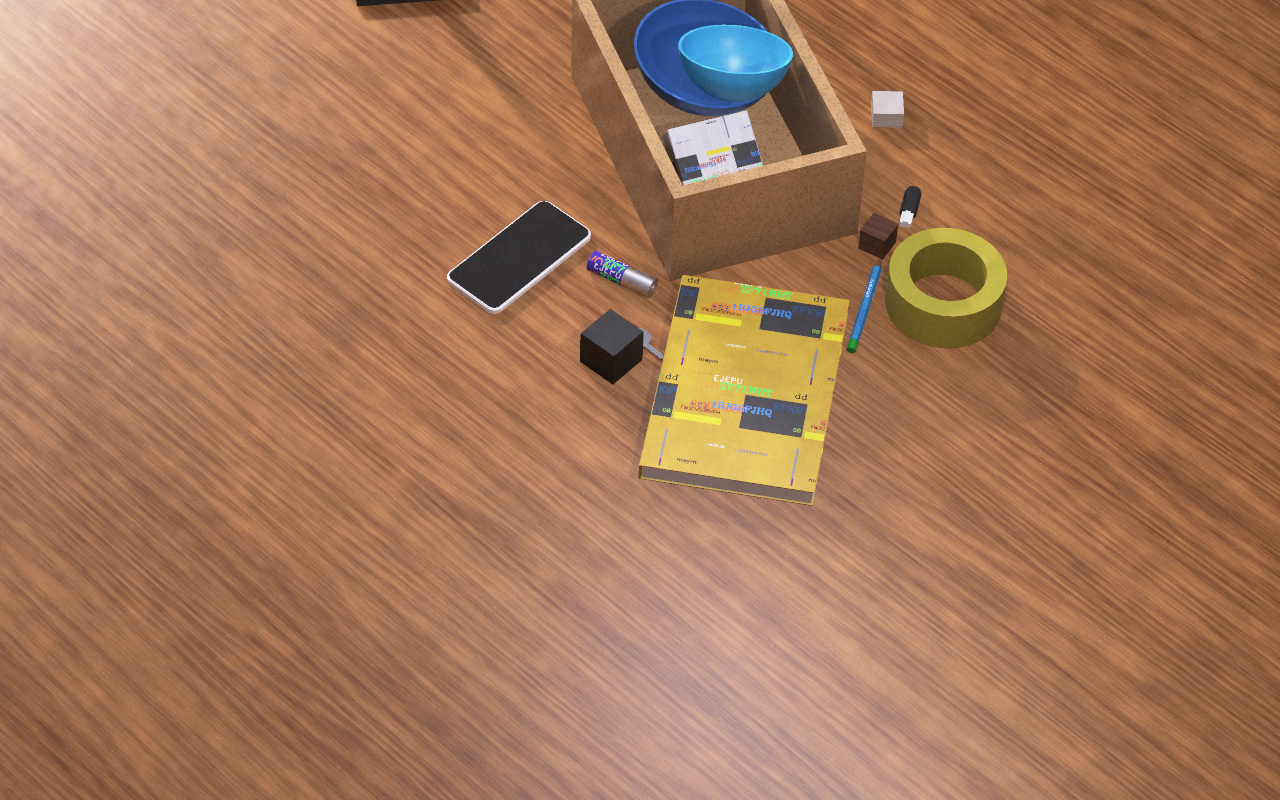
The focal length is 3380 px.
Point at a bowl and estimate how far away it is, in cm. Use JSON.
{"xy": [734, 61], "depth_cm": 341.3}
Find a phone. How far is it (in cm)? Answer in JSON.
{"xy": [518, 257], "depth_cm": 334.8}
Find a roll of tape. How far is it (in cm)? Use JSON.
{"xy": [938, 314], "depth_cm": 326.2}
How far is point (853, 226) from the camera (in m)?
3.379
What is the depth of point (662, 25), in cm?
343.9
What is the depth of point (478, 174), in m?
3.428
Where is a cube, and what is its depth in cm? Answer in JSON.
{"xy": [611, 346], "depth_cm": 323.2}
